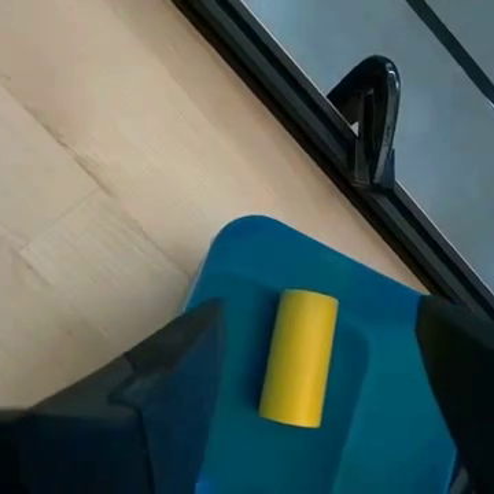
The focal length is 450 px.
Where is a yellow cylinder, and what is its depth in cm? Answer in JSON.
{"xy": [297, 353], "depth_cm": 21.5}
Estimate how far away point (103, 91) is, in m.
0.223
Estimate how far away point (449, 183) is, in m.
1.447
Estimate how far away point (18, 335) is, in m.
0.192
